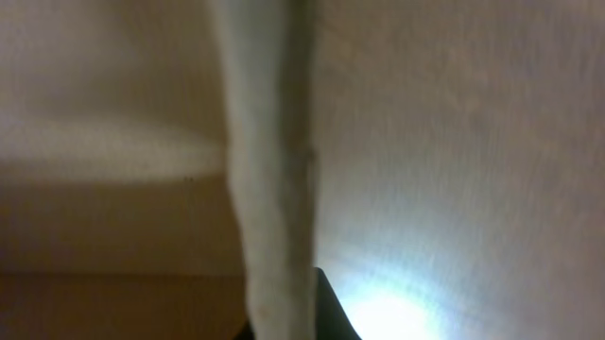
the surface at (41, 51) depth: 0.236 m
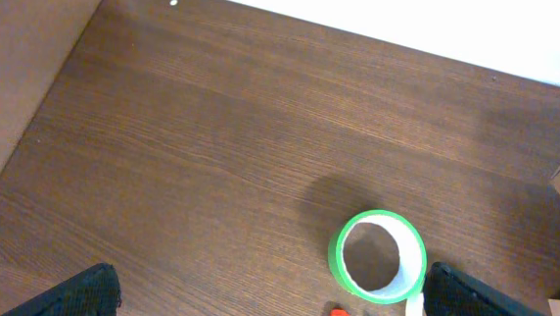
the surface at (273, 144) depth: 0.404 m
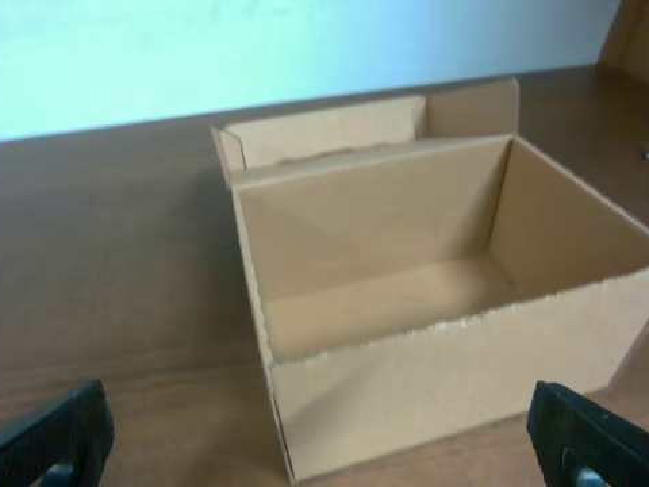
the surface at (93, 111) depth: 0.563 m
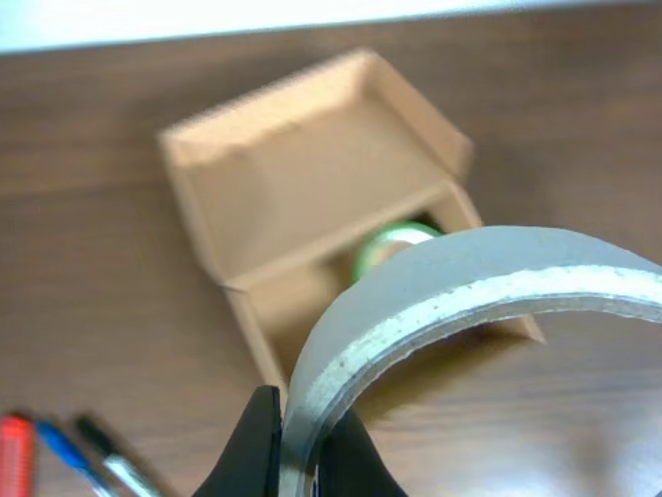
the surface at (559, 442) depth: 0.428 m
